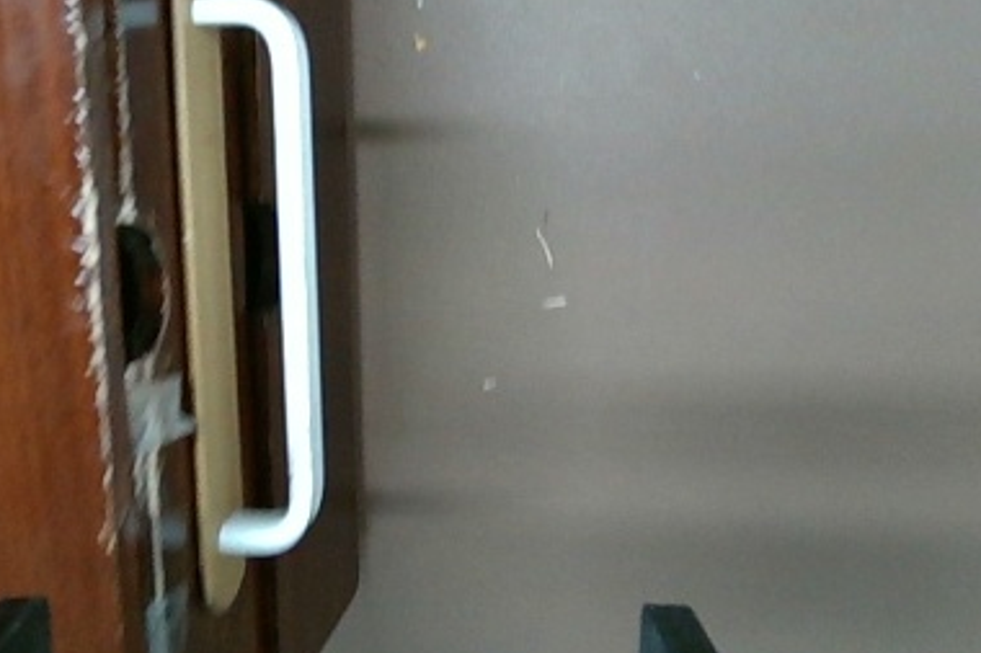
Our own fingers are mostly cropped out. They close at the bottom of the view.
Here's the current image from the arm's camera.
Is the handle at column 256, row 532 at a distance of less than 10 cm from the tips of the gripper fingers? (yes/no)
No

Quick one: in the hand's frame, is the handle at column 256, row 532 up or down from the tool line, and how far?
Down 3.3 cm

